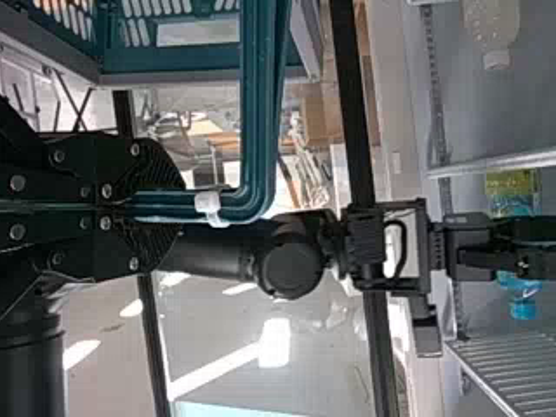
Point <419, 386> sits 0.633 m from the camera.
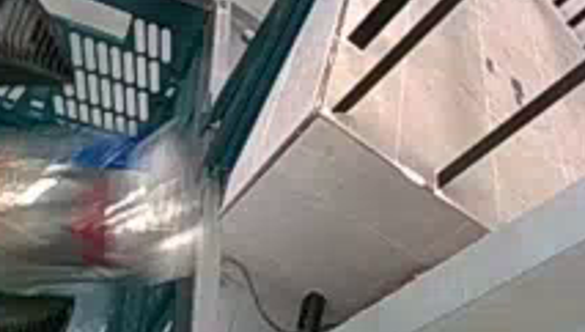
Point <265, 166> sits 1.325 m from the camera.
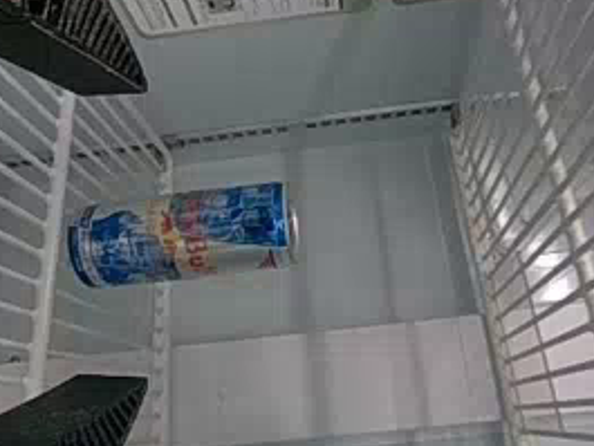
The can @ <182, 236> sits 0.283 m from the camera.
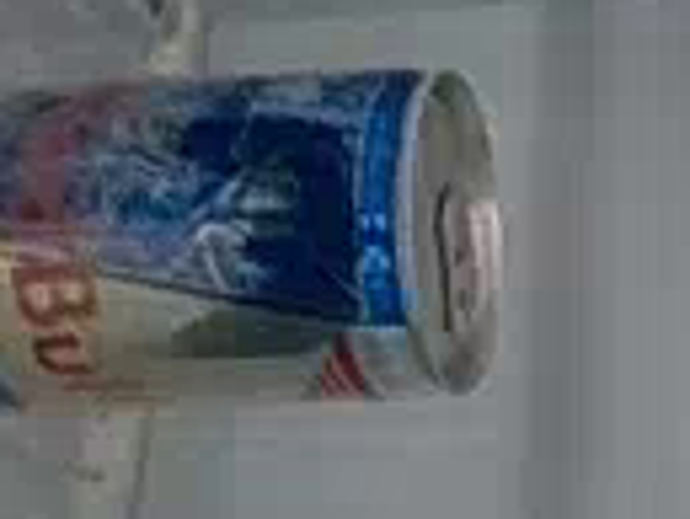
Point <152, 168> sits 0.178 m from the camera.
